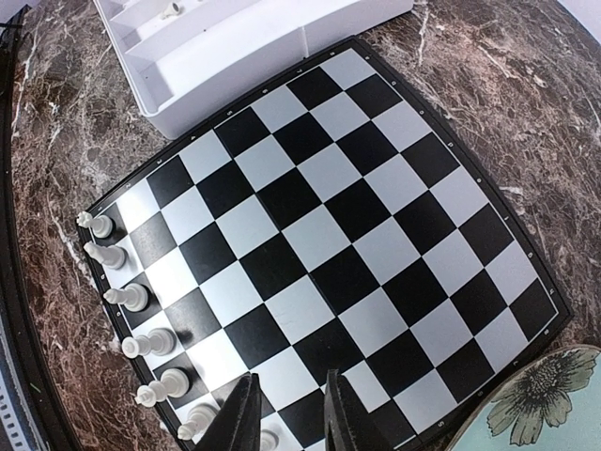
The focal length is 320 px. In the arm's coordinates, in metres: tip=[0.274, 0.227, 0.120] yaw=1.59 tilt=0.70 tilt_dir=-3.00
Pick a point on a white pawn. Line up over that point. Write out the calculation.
White pawn: pixel (132, 298)
Spot straight below the gripper: (309, 350)
Gap right in the image ~ -0.115 m
Gap up in the image ~ 0.028 m
Image right, in the arm's axes = (cos(yaw), sin(yaw)) = (cos(1.59), sin(1.59)) = (-0.019, 1.000)
Image up, in the arm's axes = (-sin(yaw), cos(yaw)) = (-1.000, -0.019)
Move = gap right * image right + gap up * image up = -0.115 * (-0.019, 1.000) + 0.028 * (-1.000, -0.019) = (-0.026, -0.116) m
New position = tip + move = (0.274, 0.227) + (-0.026, -0.116) = (0.248, 0.111) m
Distance to move = sqrt((-0.026)**2 + (-0.116)**2) = 0.119 m
Lined up before the move (within 0.02 m)? 0.119 >= 0.02, so no
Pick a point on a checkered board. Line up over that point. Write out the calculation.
Checkered board: pixel (320, 230)
Spot straight below the gripper: (309, 350)
Gap right in the image ~ 0.007 m
Gap up in the image ~ 0.074 m
Image right, in the arm's axes = (cos(yaw), sin(yaw)) = (cos(1.59), sin(1.59)) = (-0.019, 1.000)
Image up, in the arm's axes = (-sin(yaw), cos(yaw)) = (-1.000, -0.019)
Move = gap right * image right + gap up * image up = 0.007 * (-0.019, 1.000) + 0.074 * (-1.000, -0.019) = (-0.074, 0.006) m
New position = tip + move = (0.274, 0.227) + (-0.074, 0.006) = (0.200, 0.233) m
Distance to move = sqrt((-0.074)**2 + 0.006**2) = 0.074 m
Lined up before the move (within 0.02 m)? 0.074 >= 0.02, so no
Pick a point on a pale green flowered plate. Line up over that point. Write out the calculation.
Pale green flowered plate: pixel (546, 409)
Spot straight below the gripper: (309, 350)
Gap right in the image ~ 0.175 m
Gap up in the image ~ -0.063 m
Image right, in the arm's axes = (cos(yaw), sin(yaw)) = (cos(1.59), sin(1.59)) = (-0.019, 1.000)
Image up, in the arm's axes = (-sin(yaw), cos(yaw)) = (-1.000, -0.019)
Move = gap right * image right + gap up * image up = 0.175 * (-0.019, 1.000) + (-0.063) * (-1.000, -0.019) = (0.060, 0.176) m
New position = tip + move = (0.274, 0.227) + (0.060, 0.176) = (0.334, 0.403) m
Distance to move = sqrt(0.060**2 + 0.176**2) = 0.186 m
Lined up before the move (within 0.02 m)? 0.186 >= 0.02, so no
